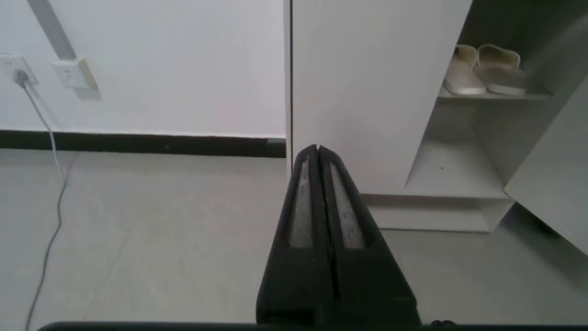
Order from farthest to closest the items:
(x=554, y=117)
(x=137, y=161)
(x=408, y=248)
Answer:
(x=137, y=161) → (x=408, y=248) → (x=554, y=117)

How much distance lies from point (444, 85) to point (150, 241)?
0.738 meters

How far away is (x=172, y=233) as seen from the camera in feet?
2.439

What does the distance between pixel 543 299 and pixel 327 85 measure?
0.655 metres

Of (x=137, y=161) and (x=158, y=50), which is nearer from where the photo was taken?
(x=158, y=50)

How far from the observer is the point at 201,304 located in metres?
0.623

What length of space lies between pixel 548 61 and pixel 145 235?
94.2 centimetres

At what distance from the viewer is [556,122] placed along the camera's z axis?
20.30 inches

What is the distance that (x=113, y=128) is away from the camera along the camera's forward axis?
896 mm

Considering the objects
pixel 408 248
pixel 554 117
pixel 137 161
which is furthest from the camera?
pixel 137 161

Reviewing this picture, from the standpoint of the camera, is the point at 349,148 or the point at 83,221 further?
the point at 83,221

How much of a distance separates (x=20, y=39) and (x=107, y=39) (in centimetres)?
22.3

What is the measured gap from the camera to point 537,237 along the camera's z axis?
2.448ft

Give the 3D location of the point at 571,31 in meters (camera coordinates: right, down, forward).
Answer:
(0.482, -0.240, 0.512)

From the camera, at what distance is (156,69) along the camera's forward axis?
0.765 meters

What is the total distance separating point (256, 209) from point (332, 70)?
455 mm

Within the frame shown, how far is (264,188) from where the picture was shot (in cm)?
85.5

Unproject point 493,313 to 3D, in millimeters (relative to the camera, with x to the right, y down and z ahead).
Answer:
(417, 298, 613)

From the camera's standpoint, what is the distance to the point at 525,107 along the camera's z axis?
611mm

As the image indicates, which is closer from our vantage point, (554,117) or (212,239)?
(554,117)

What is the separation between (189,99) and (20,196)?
0.554 m

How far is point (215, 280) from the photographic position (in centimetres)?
65.9

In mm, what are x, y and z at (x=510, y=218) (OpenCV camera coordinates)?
(580, 128, 789)
